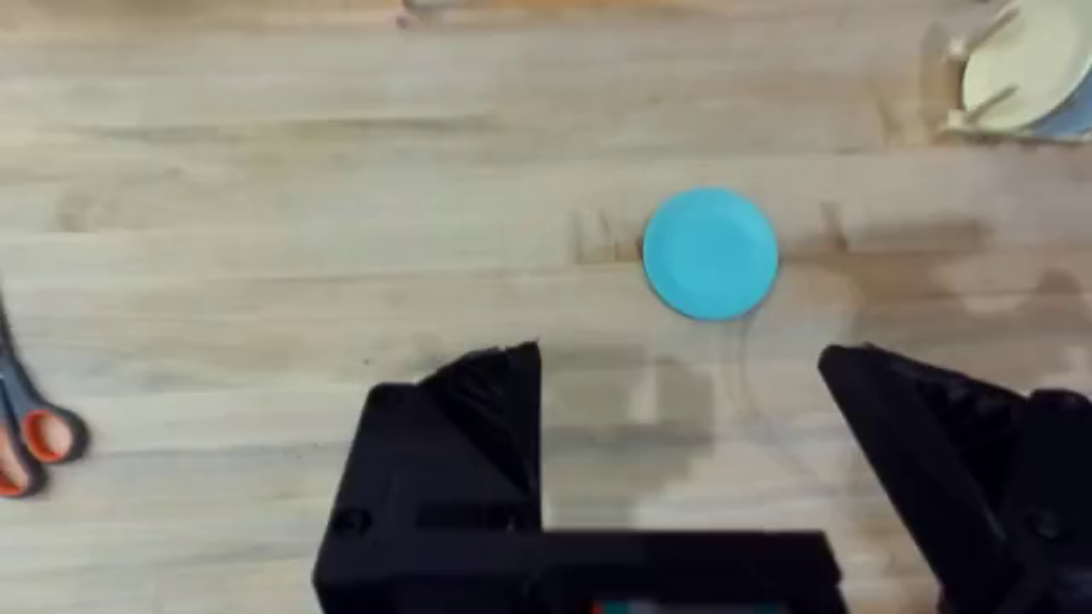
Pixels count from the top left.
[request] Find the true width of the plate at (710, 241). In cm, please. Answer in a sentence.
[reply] The plate at (710, 241) is approximately 11.6 centimeters in width.
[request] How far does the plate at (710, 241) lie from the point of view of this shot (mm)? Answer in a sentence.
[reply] The depth of the plate at (710, 241) is 534 millimeters.
